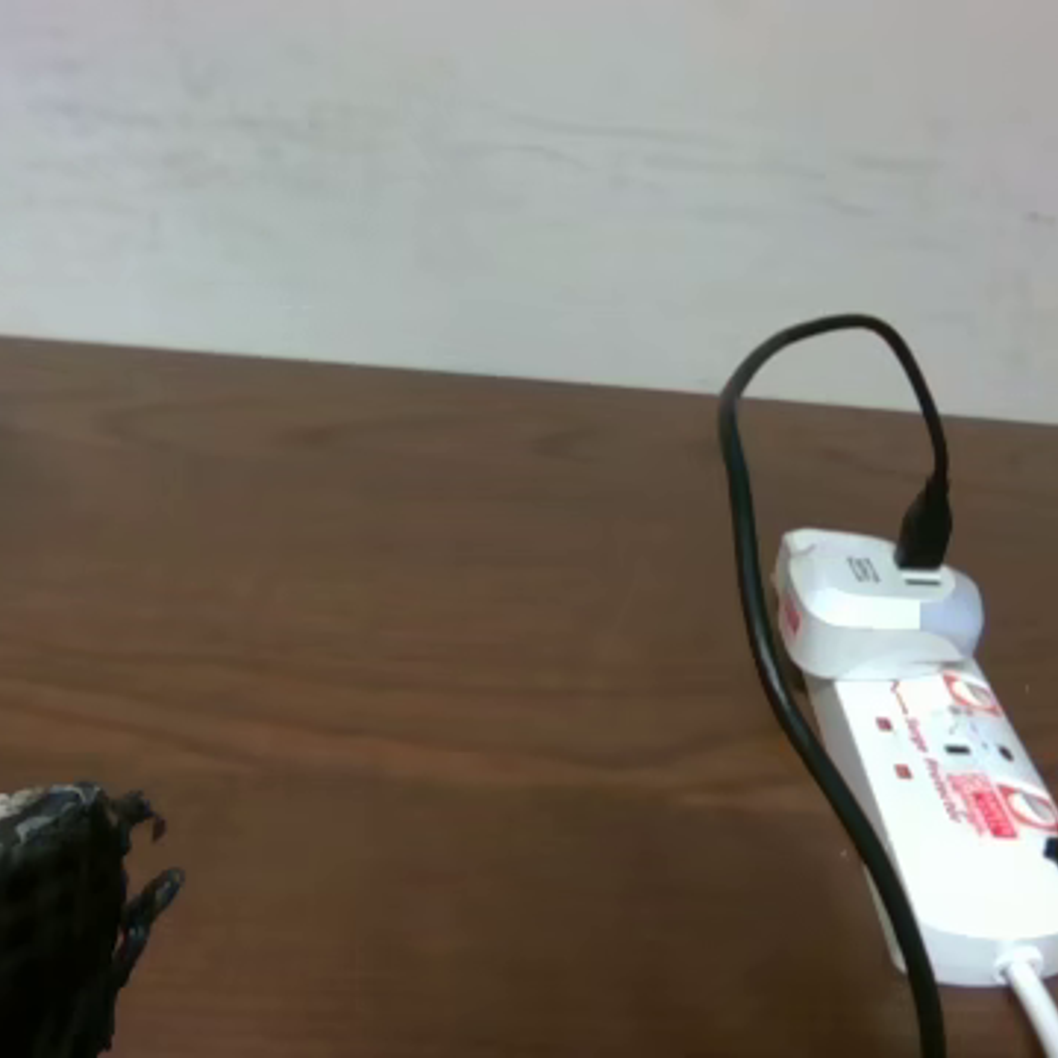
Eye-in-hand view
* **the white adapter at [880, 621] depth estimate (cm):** 34
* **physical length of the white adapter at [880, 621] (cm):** 16
